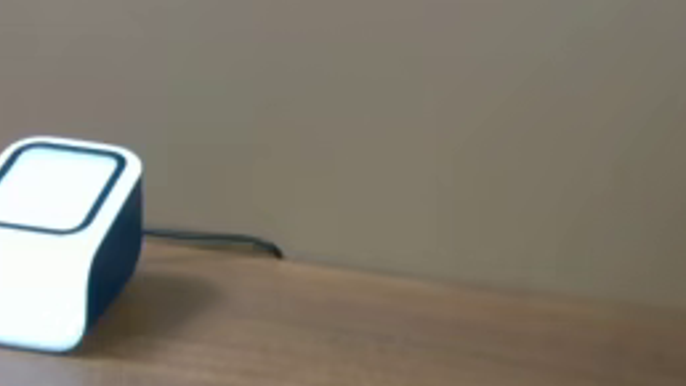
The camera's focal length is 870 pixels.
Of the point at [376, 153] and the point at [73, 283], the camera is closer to the point at [73, 283].
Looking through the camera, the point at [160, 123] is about 24.8 in away.
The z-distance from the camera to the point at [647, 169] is 22.9 in.
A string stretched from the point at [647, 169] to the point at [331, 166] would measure 8.6 in.
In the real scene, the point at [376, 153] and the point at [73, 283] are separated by 9.0 in, point to point.
